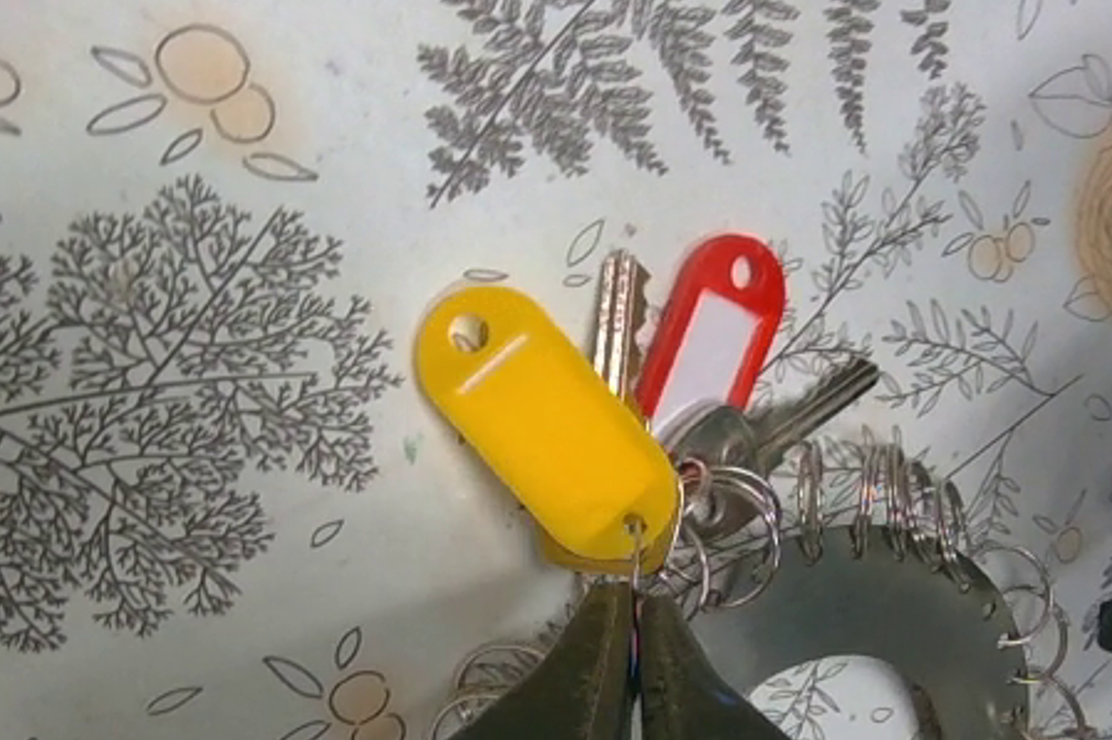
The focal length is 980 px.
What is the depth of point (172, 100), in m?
0.127
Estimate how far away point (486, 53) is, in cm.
14.5
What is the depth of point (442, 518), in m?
0.158
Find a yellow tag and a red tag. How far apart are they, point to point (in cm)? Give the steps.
Yellow tag: at (501, 372), depth ~ 14.9 cm
Red tag: at (726, 300), depth ~ 17.3 cm
Difference across the image ~ 4.0 cm
Depth difference = 17.3 - 14.9 = 2.4 cm
Total distance = sqrt(difference across the image**2 + depth difference**2) = sqrt(4.0**2 + 2.4**2) = 4.7 cm
